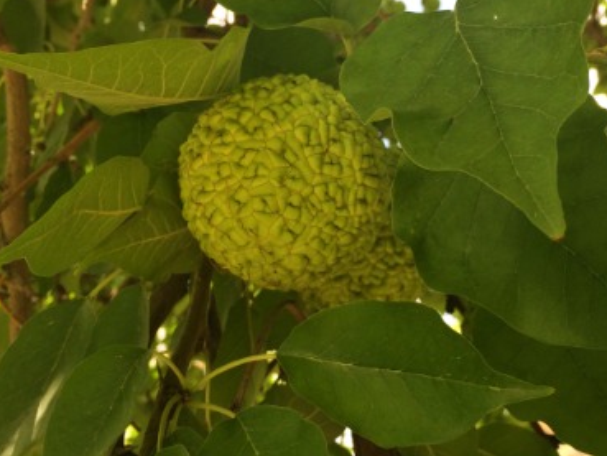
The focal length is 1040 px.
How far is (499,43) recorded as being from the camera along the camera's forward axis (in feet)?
1.64

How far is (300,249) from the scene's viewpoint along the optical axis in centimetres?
65

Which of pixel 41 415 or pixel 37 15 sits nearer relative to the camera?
pixel 41 415

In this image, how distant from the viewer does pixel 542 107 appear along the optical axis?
44 centimetres

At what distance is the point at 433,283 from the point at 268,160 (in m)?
0.13

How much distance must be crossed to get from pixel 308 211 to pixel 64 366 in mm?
220

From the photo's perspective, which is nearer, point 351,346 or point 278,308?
point 351,346

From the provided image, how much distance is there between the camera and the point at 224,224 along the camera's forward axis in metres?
0.66

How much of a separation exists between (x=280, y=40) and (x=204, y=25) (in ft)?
1.15

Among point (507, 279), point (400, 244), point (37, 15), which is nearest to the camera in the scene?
point (507, 279)

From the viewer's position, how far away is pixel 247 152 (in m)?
0.65

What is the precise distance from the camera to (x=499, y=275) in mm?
578

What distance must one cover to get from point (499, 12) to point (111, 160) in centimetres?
27

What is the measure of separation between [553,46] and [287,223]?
0.23 metres

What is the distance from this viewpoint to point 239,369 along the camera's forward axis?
87 cm

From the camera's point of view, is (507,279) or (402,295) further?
(402,295)

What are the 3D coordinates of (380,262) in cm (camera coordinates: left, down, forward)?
(-5, 2, 70)

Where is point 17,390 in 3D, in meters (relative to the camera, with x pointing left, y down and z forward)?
(0.20, 0.11, 0.73)

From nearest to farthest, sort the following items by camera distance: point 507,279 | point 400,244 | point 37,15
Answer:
point 507,279
point 400,244
point 37,15

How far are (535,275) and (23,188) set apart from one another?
2.02 ft

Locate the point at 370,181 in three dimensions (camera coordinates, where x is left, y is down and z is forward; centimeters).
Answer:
(-4, -3, 66)

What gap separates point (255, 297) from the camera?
0.88 m

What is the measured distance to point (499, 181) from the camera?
431 millimetres
